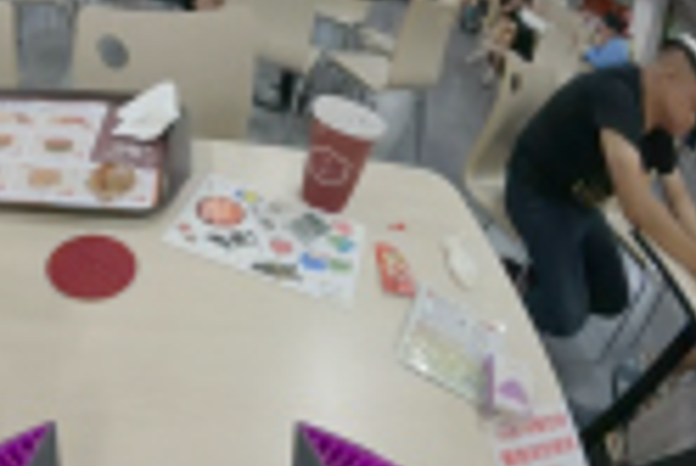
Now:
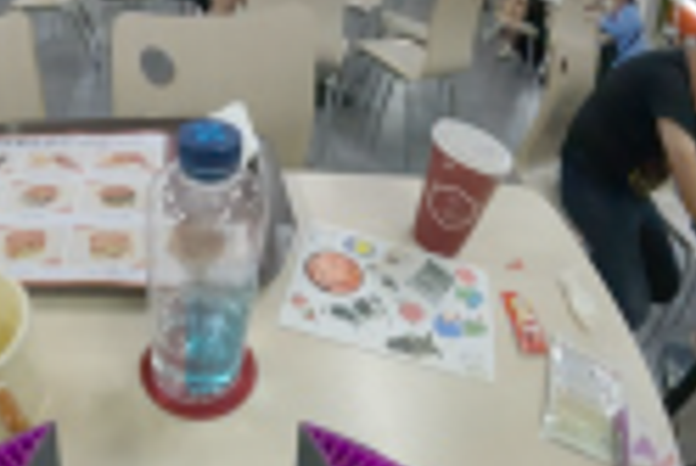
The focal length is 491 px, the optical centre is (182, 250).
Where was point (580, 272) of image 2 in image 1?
[467, 238]
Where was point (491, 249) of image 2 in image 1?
[374, 211]
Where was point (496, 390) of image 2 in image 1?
[350, 315]
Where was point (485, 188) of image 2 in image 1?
[359, 152]
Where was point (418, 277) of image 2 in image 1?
[295, 223]
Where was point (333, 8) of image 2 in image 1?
[301, 17]
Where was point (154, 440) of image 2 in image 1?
[48, 309]
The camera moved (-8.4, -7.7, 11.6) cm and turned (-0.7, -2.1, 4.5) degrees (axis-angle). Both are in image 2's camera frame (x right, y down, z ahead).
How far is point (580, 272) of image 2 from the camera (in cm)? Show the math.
Match in image 1: (467, 238)
Lens distortion: too large to triangulate
Depth ≈ 45.7 cm
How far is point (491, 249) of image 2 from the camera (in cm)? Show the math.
Match in image 1: (374, 211)
Lens distortion: too large to triangulate
Depth ≈ 48.5 cm
